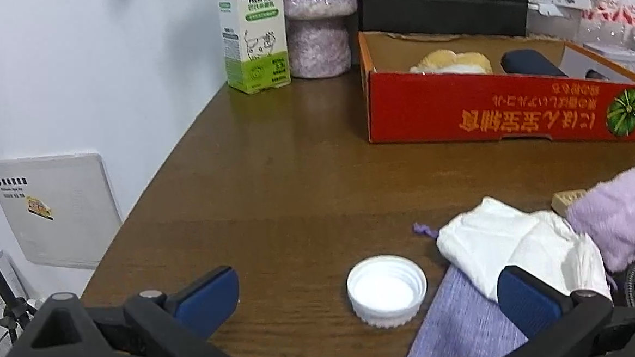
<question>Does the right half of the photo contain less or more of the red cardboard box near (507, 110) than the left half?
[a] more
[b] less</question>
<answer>[a] more</answer>
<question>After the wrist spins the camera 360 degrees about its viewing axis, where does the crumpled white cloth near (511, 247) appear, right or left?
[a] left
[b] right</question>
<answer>[b] right</answer>
